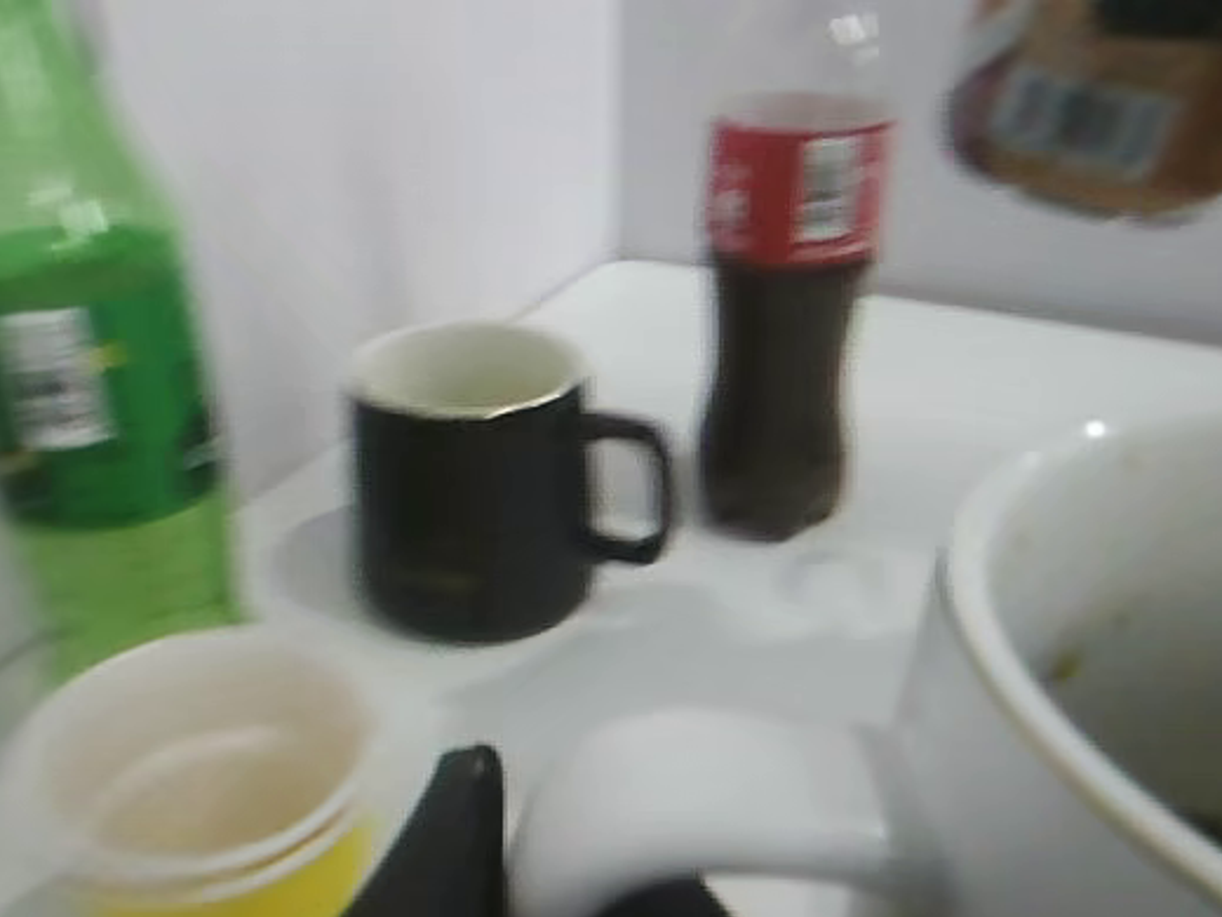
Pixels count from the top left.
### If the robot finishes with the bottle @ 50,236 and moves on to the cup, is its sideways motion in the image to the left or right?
Right

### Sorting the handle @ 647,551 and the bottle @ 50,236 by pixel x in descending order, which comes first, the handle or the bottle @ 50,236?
The handle

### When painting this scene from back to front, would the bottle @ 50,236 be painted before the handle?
No

